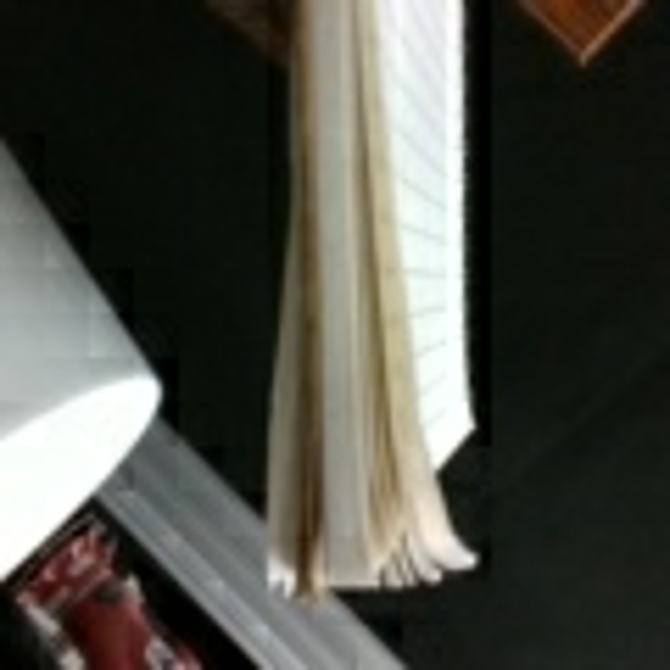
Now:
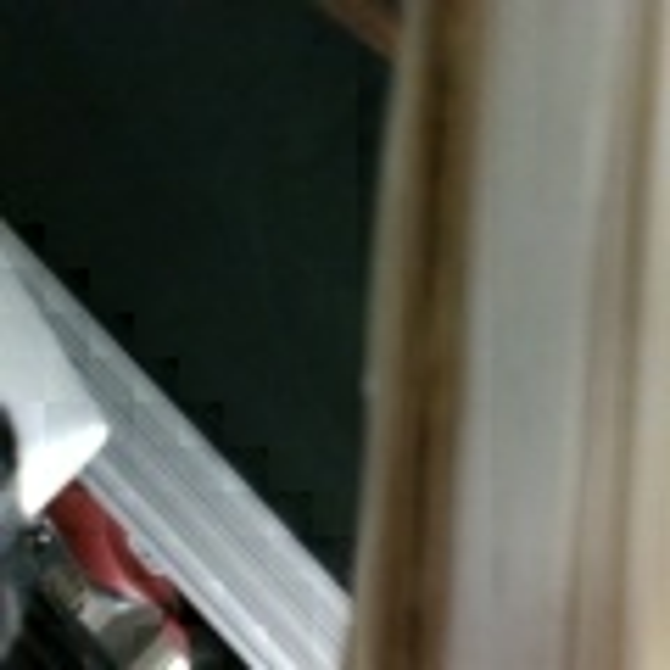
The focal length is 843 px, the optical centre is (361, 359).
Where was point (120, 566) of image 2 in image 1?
out of view
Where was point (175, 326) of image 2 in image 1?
[190, 406]
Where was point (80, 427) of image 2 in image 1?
[143, 379]
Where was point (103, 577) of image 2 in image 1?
out of view
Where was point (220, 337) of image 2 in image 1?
[230, 413]
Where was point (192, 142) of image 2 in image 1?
[202, 244]
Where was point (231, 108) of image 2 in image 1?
[234, 214]
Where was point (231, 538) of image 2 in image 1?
[247, 562]
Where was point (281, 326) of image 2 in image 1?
hidden
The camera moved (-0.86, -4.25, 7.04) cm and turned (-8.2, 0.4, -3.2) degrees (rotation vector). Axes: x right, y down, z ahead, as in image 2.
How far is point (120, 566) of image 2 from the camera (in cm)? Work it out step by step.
In image 1: out of view, so can't triangulate
Depth by eye ≈ 180.0 cm
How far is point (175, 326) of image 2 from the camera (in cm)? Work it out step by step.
In image 1: (190, 406)
Lens distortion: small
Without the rotation = (190, 406) rotated by (8.2, -0.4, 3.2) degrees = (184, 275)
Shift in y = 275 - 326 = -51 px
Pixels from centre = 275 - 359 = -84 px
Depth = (focal length * move down - pixels from centre * move ahead) / shift = (843 * (-4.25) - (-84) * 7.04) / (-51) = (-3582.75 - (-591.36)) / (-51) = -2991.39 / (-51) = 58.7 cm
